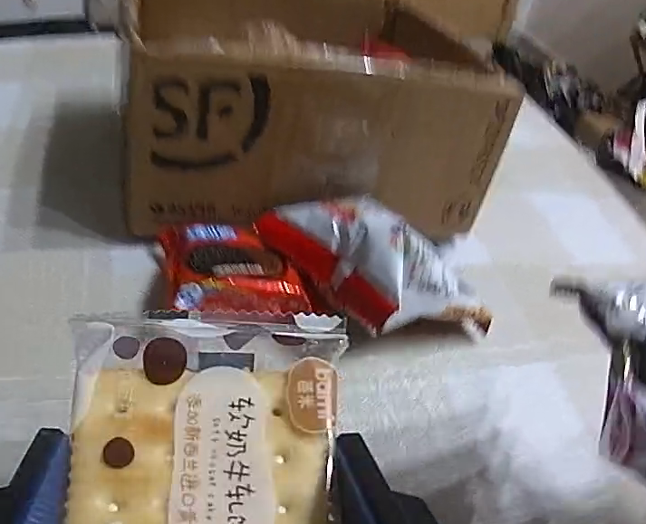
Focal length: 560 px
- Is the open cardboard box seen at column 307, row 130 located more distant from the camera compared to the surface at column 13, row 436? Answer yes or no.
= Yes.
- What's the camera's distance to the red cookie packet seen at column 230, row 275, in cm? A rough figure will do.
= 24
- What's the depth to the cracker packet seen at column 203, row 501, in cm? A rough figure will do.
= 10
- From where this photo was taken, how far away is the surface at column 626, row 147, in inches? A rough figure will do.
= 47
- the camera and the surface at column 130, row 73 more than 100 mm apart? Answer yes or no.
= Yes.
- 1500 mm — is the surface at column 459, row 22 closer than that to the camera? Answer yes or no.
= No.
